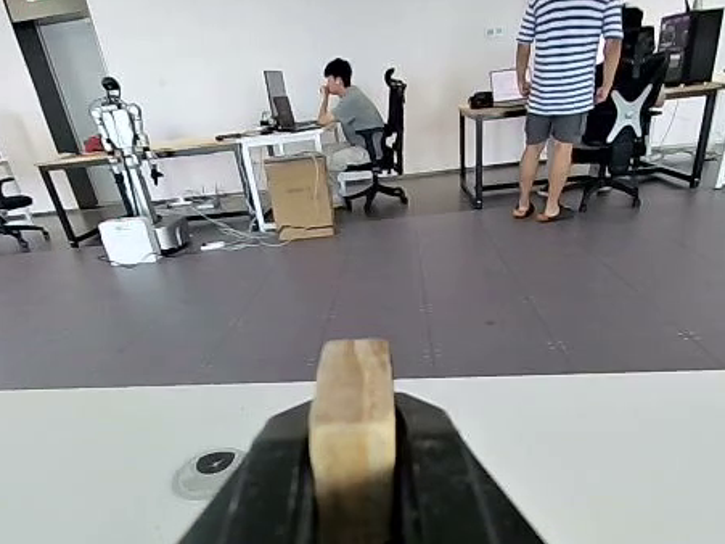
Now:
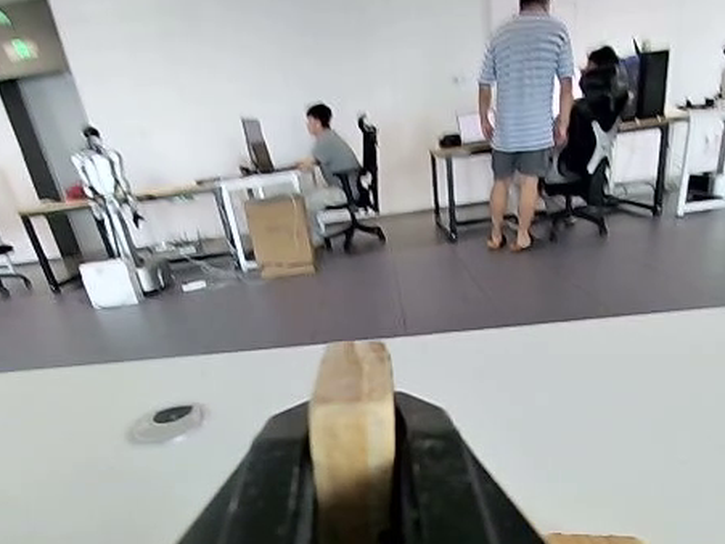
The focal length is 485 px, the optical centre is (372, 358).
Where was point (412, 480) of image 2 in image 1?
on the gripper
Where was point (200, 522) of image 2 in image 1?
on the gripper
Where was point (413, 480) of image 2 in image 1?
on the gripper
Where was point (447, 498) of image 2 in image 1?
on the gripper
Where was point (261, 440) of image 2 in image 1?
on the gripper
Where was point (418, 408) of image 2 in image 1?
on the gripper
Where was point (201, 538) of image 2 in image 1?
on the gripper
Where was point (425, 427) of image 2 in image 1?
on the gripper
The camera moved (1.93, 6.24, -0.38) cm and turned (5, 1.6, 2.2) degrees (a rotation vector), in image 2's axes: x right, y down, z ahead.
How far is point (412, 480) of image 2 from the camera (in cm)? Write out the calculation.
Same point in image 1: it moves with the camera, so can't triangulate
Estimated depth ≈ 6.7 cm
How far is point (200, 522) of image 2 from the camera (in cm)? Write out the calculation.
Same point in image 1: it moves with the camera, so can't triangulate
Estimated depth ≈ 6.2 cm
